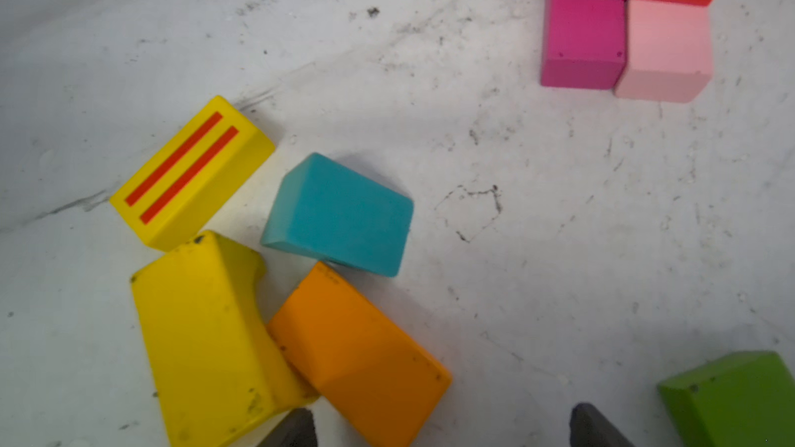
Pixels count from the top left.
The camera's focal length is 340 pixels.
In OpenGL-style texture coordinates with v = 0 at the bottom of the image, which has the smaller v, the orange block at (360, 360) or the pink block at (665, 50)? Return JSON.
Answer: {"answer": "the orange block"}
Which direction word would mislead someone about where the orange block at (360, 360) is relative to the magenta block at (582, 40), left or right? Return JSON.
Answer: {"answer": "right"}
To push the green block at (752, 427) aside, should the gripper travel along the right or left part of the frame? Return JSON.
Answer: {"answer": "right"}
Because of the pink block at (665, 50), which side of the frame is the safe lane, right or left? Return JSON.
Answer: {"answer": "left"}
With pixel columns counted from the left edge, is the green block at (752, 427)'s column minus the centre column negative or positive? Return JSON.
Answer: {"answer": "positive"}
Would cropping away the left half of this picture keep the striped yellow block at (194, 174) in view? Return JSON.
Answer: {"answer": "no"}
